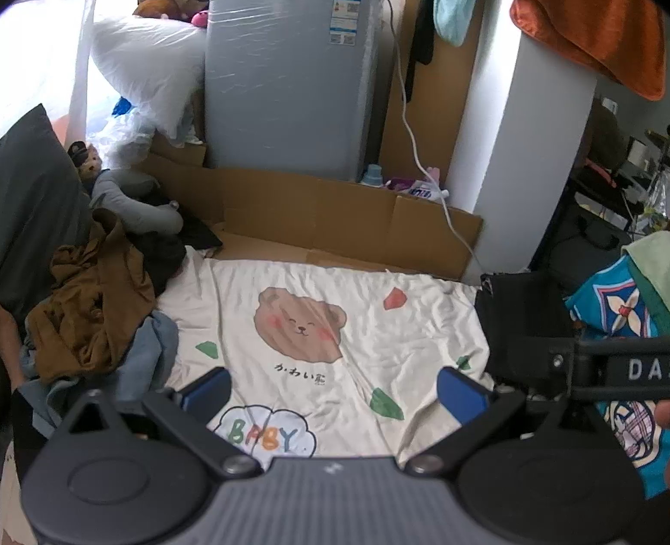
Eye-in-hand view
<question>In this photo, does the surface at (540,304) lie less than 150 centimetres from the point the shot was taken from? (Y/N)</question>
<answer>Y</answer>
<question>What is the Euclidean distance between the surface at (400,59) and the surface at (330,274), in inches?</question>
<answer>27.9 inches</answer>
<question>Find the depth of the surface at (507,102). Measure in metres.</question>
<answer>0.574 metres</answer>
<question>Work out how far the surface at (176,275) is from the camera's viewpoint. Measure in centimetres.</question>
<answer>70.5 centimetres</answer>
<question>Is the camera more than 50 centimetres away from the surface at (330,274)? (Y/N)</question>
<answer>Y</answer>
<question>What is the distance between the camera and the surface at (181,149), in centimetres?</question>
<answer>79.8 centimetres</answer>
